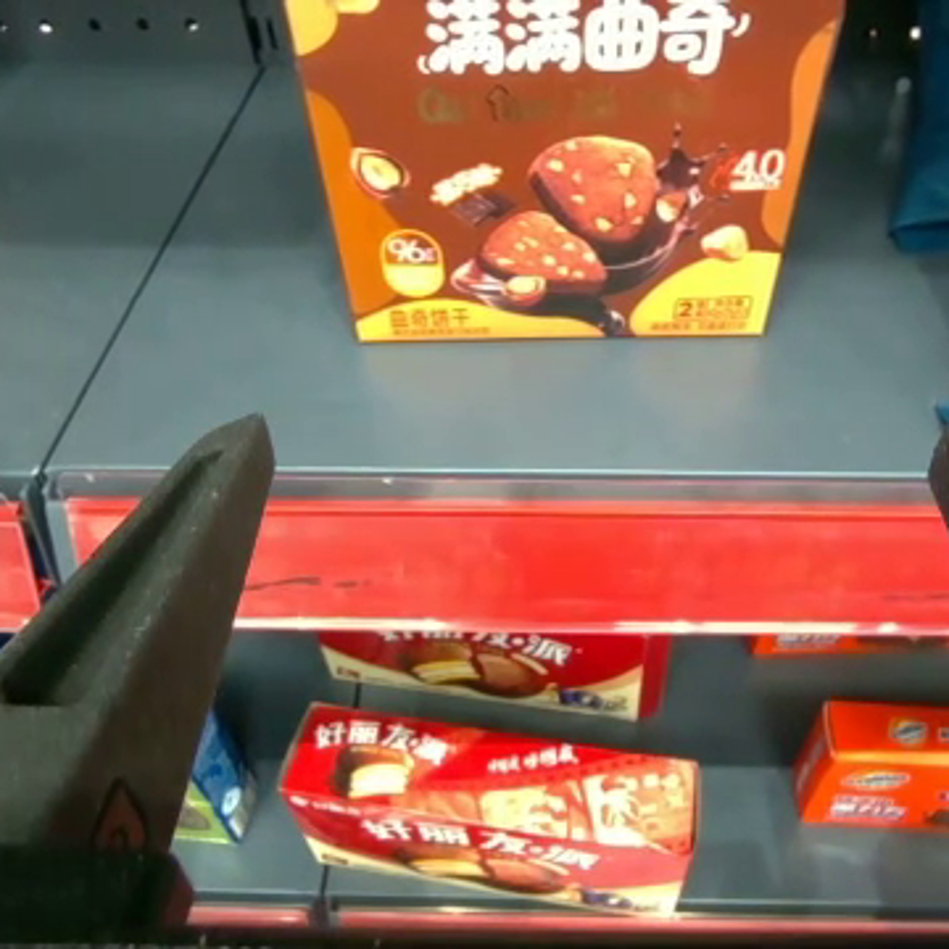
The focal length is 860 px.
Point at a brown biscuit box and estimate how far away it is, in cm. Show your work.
Pixel: (560, 135)
Edge pixels: (322, 171), (802, 171)
Span in pixels = 802 − 322 = 480 px
Actual span ≈ 12.8 cm
Depth = focal length × actual span ÷ span in pixels = 860 × 12.8 ÷ 480 = 22.9 cm
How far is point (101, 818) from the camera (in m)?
0.072
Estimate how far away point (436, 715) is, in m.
0.629
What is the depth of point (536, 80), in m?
0.210
